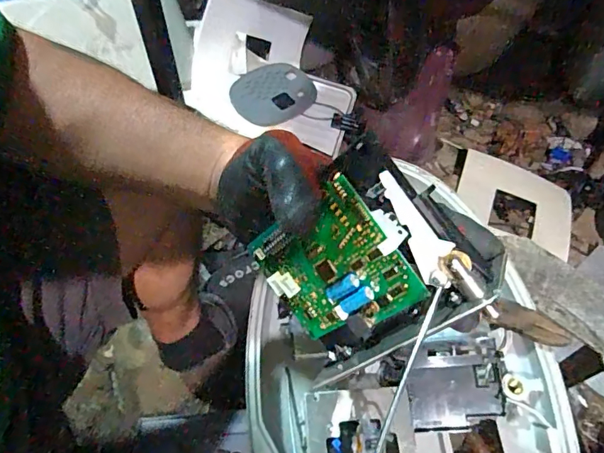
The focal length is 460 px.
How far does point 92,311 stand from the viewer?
0.46m

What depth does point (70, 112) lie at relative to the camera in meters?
0.33

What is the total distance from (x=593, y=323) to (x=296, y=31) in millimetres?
823

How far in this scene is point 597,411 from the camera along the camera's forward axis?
812mm

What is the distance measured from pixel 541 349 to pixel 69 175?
453 mm

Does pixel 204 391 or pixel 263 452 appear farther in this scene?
pixel 204 391

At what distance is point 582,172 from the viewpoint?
1036mm

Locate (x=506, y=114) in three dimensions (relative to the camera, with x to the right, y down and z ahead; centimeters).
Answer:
(52.9, -29.0, 118.2)

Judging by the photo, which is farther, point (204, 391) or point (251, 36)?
point (251, 36)

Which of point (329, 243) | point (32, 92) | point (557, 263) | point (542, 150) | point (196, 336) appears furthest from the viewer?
point (542, 150)

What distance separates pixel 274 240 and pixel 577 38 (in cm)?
115.7

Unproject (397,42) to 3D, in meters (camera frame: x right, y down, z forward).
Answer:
(0.205, -0.396, 0.983)

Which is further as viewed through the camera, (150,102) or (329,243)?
(150,102)

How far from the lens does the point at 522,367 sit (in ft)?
1.49

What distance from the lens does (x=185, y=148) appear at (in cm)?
31.9

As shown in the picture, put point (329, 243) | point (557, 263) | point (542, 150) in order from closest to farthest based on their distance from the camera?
1. point (329, 243)
2. point (557, 263)
3. point (542, 150)

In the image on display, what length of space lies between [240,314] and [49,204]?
38.8 centimetres

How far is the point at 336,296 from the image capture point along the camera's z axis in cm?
24.8

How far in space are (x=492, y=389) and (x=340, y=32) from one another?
0.82 meters

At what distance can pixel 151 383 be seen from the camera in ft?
2.67

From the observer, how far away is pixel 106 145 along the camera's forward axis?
1.077ft

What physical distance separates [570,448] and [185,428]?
583mm

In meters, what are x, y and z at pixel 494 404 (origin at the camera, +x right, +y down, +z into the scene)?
(0.177, 0.164, 0.420)
